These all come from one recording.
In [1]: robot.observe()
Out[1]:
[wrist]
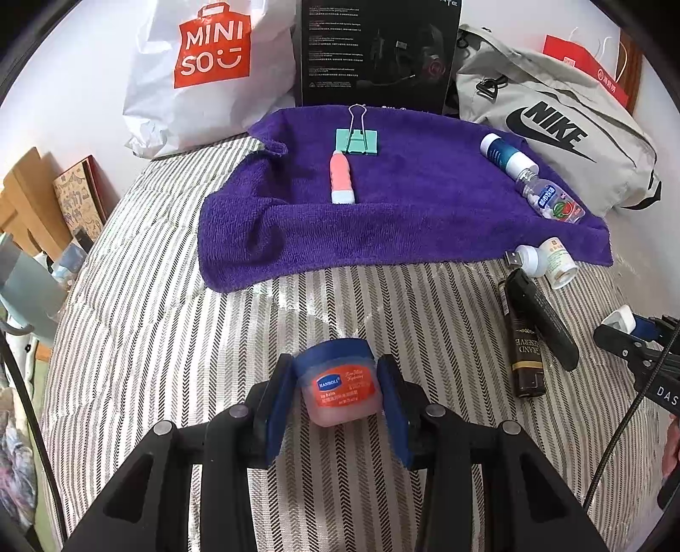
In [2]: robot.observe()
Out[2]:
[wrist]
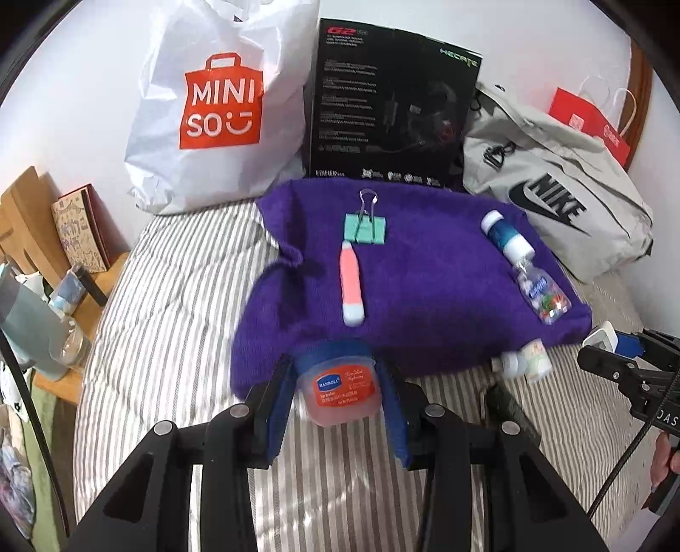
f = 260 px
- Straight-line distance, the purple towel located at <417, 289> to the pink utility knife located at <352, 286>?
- Close to 64 millimetres.
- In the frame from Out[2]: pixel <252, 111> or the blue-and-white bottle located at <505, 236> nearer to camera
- Pixel <252, 111>, by the look of it.
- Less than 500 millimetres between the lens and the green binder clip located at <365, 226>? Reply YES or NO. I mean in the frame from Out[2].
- YES
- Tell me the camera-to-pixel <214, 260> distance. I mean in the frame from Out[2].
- Looks like 245 millimetres.
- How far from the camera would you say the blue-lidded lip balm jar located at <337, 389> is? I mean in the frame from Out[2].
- Its depth is about 102 millimetres.
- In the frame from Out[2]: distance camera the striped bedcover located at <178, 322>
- It's roughly 199 millimetres from the lens.
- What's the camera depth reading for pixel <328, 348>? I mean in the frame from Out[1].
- Maybe 110 millimetres.
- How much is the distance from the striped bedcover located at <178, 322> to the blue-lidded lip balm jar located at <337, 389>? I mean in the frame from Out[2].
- Looks like 170 millimetres.
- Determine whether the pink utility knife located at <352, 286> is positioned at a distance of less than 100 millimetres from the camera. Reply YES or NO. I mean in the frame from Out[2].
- NO
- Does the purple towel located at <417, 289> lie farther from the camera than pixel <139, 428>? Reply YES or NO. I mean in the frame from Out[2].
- YES
